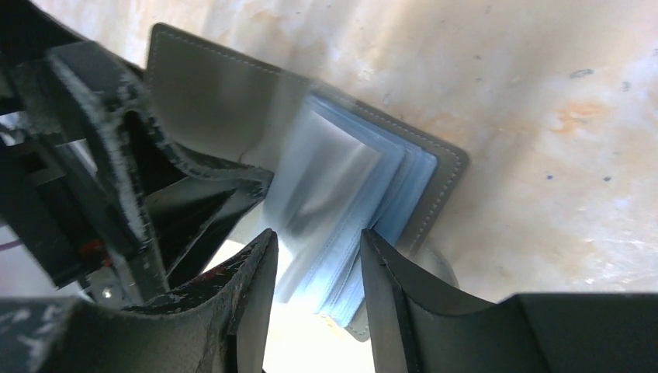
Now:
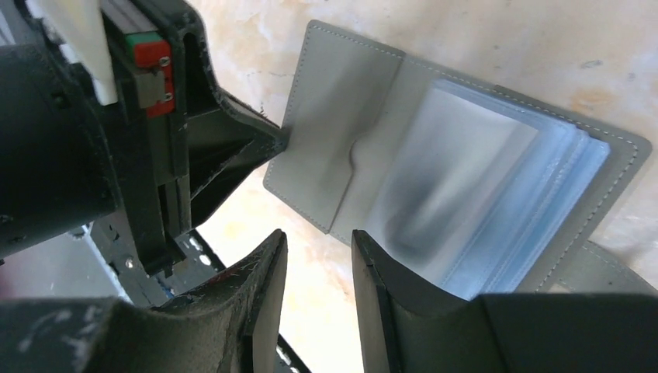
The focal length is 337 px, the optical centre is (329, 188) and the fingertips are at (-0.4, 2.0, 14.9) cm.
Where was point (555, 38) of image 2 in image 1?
[540, 47]
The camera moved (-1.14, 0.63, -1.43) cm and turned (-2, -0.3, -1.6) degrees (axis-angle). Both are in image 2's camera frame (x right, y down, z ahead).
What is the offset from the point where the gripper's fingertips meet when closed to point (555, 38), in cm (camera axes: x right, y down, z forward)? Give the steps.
In image 1: (540, 47)
Lens distortion: small
Corrected for the turn = (540, 47) rotated by (2, 0.3, 1.6) degrees = (550, 39)
Shift in x = 550 − 555 = -5 px, too small to triangulate
Depth by eye ≈ 13.1 cm
Right of the camera = (x − centre x) × depth ÷ focal length = (555 − 329) × 13.1 ÷ 337 = 8.8 cm
Down from the camera = (y − centre y) × depth ÷ focal length = (38 − 188) × 13.1 ÷ 337 = -5.8 cm
Offset = (right, down, depth) − fingertips = (8.8, -5.8, 13.1) − (-0.4, 2.0, 14.9) = (9.2, -7.8, -1.8) cm
Between the fingers? no
